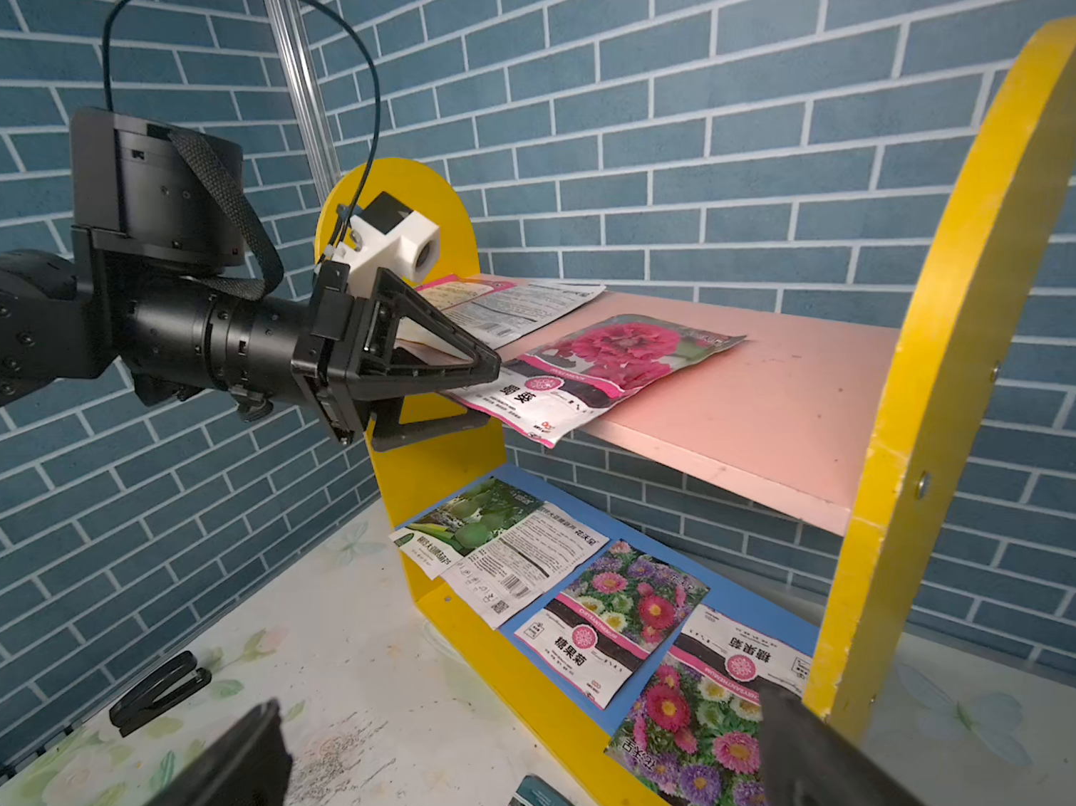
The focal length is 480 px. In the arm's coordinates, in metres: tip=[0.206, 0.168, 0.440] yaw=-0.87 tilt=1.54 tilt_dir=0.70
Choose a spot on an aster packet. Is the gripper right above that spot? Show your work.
Aster packet: at (685, 740)
Spot straight below the gripper: below the picture
Error right in the picture ≈ 0.102 m
Error up in the picture ≈ 0.172 m
Picture right, in the arm's axes = (cos(yaw), sin(yaw)) = (cos(-0.87), sin(-0.87)) = (0.645, -0.764)
Picture up, in the arm's axes = (-sin(yaw), cos(yaw)) = (0.764, 0.645)
Move = error right × picture right + error up × picture up = 0.102 × (0.645, -0.764) + 0.172 × (0.764, 0.645) = (0.197, 0.033) m
Goal = tip + move = (0.206, 0.168) + (0.197, 0.033) = (0.403, 0.201) m
Distance to move = √(0.197² + 0.033²) = 0.200 m
Lined up (within 0.02 m)? 0.200 ≥ 0.02, so no
